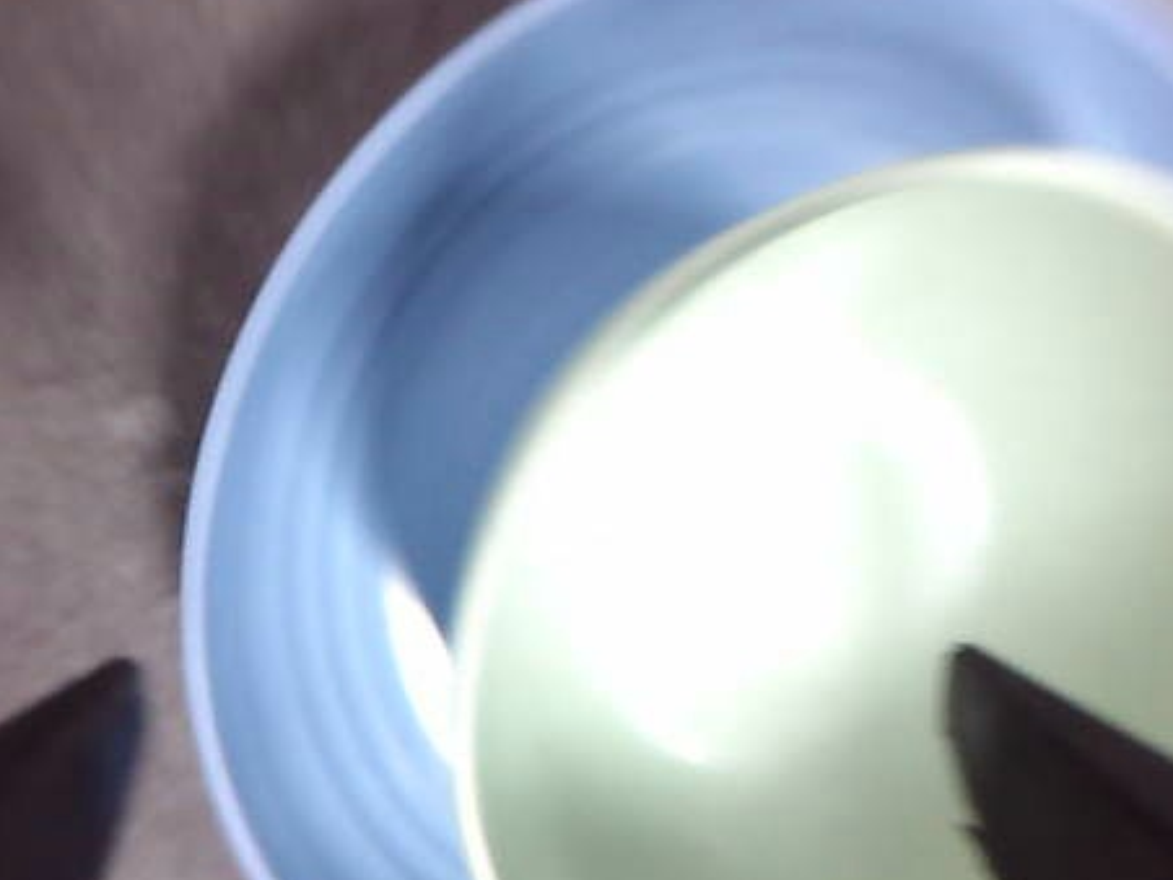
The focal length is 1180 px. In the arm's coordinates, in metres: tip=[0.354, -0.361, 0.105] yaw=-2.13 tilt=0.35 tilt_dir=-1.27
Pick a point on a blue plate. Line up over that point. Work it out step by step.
Blue plate: pixel (751, 55)
Where the gripper would land: (489, 591)
Gap right in the picture ≈ 0.044 m
Gap up in the picture ≈ 0.076 m
Picture right, in the arm's axes = (cos(yaw), sin(yaw)) = (cos(-2.13), sin(-2.13)) = (-0.531, -0.848)
Picture up, in the arm's axes = (-sin(yaw), cos(yaw)) = (0.848, -0.531)
Move = gap right × picture right + gap up × picture up = 0.044 × (-0.531, -0.848) + 0.076 × (0.848, -0.531) = (0.041, -0.078) m
Target = tip + move = (0.354, -0.361) + (0.041, -0.078) = (0.395, -0.439) m
Distance to move = √(0.041² + (-0.078)²) = 0.088 m
Lined up before the move (within 0.02 m)? 0.088 ≥ 0.02, so no
